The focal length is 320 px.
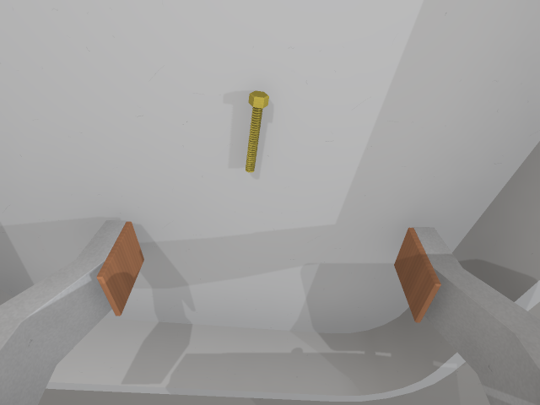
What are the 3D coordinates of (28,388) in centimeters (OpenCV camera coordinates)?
(-6.4, 4.9, 8.6)

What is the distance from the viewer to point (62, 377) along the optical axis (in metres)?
0.141

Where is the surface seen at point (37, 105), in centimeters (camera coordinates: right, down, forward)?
(-6.5, -2.7, 9.1)

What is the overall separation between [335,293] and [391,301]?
0.095 ft

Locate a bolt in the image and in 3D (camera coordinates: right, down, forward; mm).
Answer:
(255, 127), at (-4, -21, 92)

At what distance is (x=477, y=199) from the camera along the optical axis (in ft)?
0.376

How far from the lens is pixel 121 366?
14.8cm

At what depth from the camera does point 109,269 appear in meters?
0.100

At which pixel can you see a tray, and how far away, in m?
[314,197], 0.113 m

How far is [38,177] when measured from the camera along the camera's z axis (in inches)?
4.19

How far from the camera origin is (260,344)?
6.50 inches

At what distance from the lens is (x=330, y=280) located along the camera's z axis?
145mm

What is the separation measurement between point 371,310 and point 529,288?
0.244 ft

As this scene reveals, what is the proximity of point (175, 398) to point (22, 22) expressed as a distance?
25.4 centimetres

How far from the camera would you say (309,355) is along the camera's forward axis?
0.540ft
